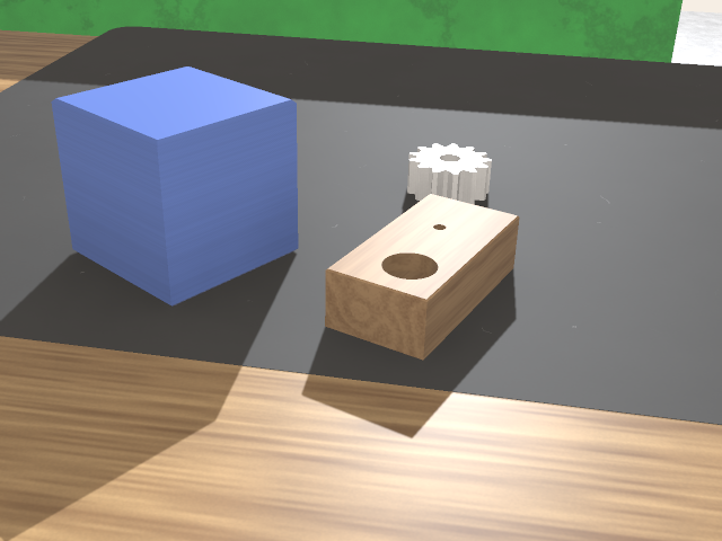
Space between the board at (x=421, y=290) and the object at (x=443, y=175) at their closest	3.3 cm
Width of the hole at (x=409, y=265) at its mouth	1.7 cm
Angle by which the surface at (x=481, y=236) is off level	0 deg
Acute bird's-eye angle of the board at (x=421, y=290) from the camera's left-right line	59 deg
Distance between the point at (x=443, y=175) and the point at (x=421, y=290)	10.4 cm
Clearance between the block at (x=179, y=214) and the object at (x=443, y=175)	6.3 cm
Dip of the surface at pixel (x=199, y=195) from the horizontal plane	90 deg
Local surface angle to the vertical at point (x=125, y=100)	90 deg
